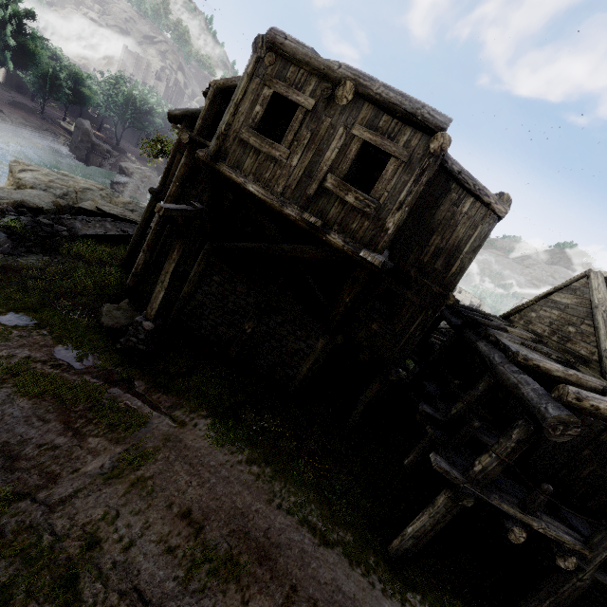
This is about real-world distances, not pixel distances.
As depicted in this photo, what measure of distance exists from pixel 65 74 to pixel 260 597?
6138 cm

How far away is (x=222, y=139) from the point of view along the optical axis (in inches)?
286

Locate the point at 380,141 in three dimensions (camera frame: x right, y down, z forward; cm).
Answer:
(161, -338, 634)

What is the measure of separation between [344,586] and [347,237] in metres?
6.85

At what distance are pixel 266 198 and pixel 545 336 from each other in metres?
11.4

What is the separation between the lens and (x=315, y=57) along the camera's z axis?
6.41 metres

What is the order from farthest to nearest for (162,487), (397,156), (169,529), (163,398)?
(163,398) → (397,156) → (162,487) → (169,529)

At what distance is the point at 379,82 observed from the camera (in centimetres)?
627

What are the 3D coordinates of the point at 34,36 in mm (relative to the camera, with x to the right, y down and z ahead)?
(-32281, -32054, 36438)

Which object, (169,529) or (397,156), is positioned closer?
(169,529)

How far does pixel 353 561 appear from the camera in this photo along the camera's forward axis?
6.16m

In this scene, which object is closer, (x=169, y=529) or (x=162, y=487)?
(x=169, y=529)

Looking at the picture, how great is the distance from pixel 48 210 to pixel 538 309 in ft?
87.5

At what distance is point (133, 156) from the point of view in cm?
5916

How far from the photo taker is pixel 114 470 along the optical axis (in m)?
5.66

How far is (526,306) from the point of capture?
13.9 m

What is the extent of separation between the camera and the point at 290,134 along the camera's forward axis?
6.83 meters

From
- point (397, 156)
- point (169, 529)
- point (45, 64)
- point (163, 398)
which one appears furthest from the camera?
point (45, 64)

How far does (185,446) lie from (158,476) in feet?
2.82

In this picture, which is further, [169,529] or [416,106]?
[416,106]

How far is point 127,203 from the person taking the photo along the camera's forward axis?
25.0 metres

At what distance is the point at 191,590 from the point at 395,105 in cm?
930

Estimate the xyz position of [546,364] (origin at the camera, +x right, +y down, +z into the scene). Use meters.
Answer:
(6.32, 1.59, 7.88)
